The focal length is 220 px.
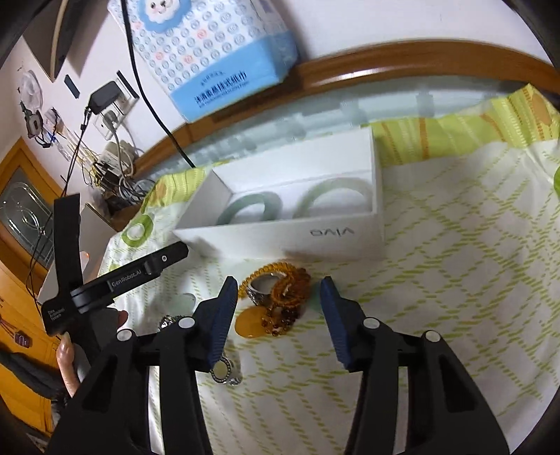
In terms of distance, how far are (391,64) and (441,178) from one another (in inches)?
4.74

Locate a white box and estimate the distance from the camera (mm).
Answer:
(287, 235), 136 mm

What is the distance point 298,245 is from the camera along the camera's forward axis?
5.58 inches

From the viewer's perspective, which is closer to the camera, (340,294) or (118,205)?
(340,294)

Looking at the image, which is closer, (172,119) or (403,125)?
(403,125)

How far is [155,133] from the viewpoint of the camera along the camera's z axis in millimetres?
385

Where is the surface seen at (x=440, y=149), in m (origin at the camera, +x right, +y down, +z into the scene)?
(0.151, -0.074, 0.147)

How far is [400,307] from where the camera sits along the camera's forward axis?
10.4 cm

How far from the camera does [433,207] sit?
12.8cm

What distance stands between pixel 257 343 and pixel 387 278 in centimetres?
9.6

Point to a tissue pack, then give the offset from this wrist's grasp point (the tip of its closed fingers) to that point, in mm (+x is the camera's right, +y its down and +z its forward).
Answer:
(210, 53), offset (-67, -210, 22)

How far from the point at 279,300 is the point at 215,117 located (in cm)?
26.1

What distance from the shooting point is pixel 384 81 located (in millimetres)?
179

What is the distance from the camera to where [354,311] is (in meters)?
0.086

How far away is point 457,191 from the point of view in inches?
4.76

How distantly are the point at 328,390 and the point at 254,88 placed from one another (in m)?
0.249

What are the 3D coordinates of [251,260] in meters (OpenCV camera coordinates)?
(-0.022, 0.027, 0.182)

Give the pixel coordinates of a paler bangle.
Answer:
[333, 193]

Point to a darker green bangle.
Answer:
(252, 207)

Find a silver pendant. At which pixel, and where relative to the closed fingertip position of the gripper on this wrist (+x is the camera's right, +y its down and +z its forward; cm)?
(224, 371), offset (-3.8, 6.3, -0.5)

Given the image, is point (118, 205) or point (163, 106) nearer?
point (163, 106)

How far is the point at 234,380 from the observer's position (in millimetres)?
118
